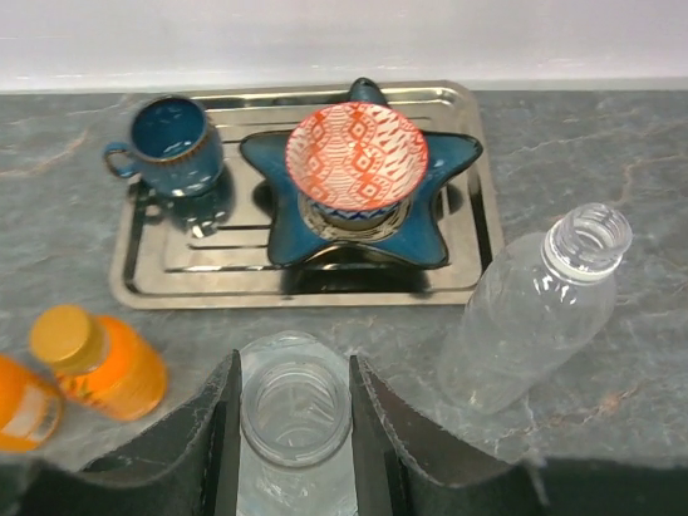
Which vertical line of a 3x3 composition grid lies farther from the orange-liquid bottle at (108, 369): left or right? Right.
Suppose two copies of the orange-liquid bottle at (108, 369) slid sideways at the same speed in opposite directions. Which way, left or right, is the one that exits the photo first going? Left.
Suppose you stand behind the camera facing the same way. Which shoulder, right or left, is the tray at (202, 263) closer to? Left.
